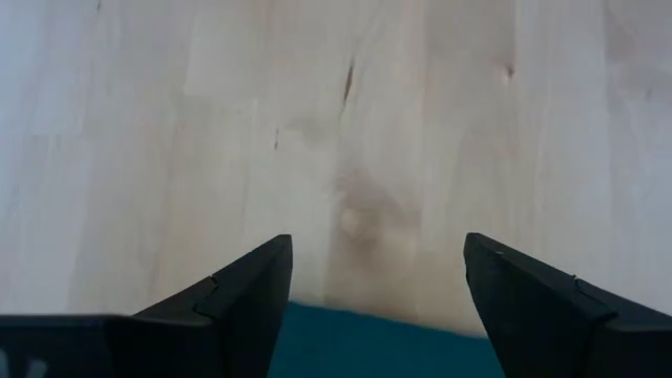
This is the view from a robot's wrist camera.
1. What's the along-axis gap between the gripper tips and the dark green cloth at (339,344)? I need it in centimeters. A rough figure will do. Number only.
3
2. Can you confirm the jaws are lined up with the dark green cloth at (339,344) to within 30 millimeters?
no
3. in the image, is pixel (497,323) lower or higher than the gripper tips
lower
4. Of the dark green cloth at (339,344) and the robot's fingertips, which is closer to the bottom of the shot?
the dark green cloth at (339,344)
